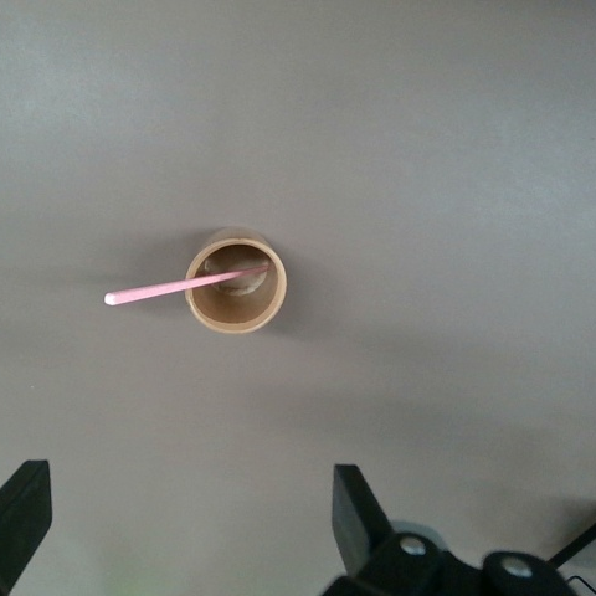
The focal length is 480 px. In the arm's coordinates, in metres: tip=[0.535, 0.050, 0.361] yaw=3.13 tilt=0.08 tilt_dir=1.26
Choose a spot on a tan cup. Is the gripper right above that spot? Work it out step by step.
Tan cup: at (240, 304)
Going straight down, the gripper lands at: (220, 303)
Gap right in the picture ≈ 0.019 m
Gap up in the picture ≈ -0.005 m
Picture right, in the arm's axes = (cos(yaw), sin(yaw)) = (cos(3.13), sin(3.13)) = (-1.000, 0.012)
Picture up, in the arm's axes = (-sin(yaw), cos(yaw)) = (-0.012, -1.000)
Move = gap right × picture right + gap up × picture up = 0.019 × (-1.000, 0.012) + (-0.005) × (-0.012, -1.000) = (-0.019, 0.005) m
New position = tip + move = (0.535, 0.050) + (-0.019, 0.005) = (0.516, 0.055) m
Distance to move = √((-0.019)² + 0.005²) = 0.01965 m
Lined up (within 0.02 m)? 0.01965 < 0.02, so yes
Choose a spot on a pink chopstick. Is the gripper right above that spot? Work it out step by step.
Pink chopstick: at (123, 297)
Going straight down, the gripper lands at: (220, 303)
Gap right in the picture ≈ -0.059 m
Gap up in the picture ≈ 0.031 m
Picture right, in the arm's axes = (cos(yaw), sin(yaw)) = (cos(3.13), sin(3.13)) = (-1.000, 0.012)
Picture up, in the arm's axes = (-sin(yaw), cos(yaw)) = (-0.012, -1.000)
Move = gap right × picture right + gap up × picture up = -0.059 × (-1.000, 0.012) + 0.031 × (-0.012, -1.000) = (0.059, -0.032) m
New position = tip + move = (0.535, 0.050) + (0.059, -0.032) = (0.594, 0.018) m
Distance to move = √(0.059² + (-0.032)²) = 0.067 m
Lined up (within 0.02 m)? 0.067 ≥ 0.02, so no
